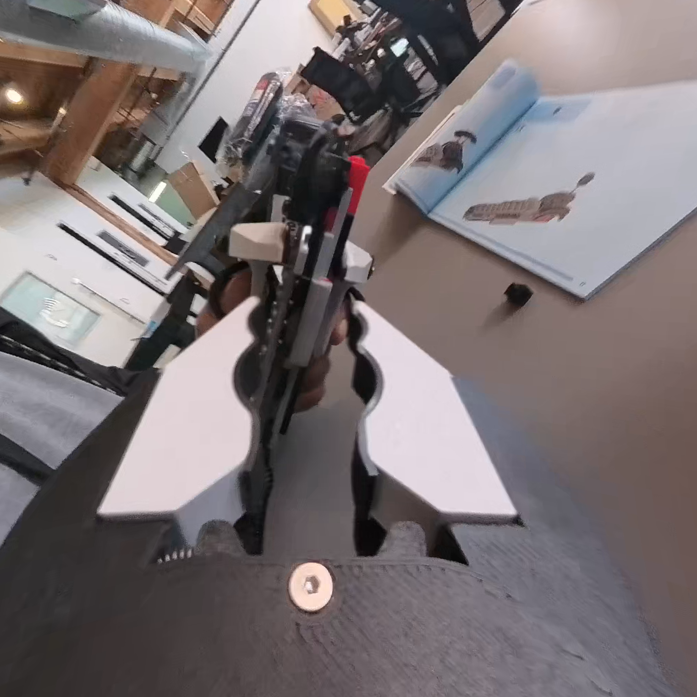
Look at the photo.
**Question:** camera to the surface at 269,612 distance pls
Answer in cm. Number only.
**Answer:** 4.9

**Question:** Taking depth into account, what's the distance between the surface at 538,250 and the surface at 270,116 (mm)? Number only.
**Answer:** 1697

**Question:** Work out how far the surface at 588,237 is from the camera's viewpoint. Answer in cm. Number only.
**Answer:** 20.8

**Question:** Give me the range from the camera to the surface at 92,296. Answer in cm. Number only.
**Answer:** 408.9

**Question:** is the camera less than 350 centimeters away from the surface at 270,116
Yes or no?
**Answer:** yes

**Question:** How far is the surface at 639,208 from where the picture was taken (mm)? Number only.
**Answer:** 195

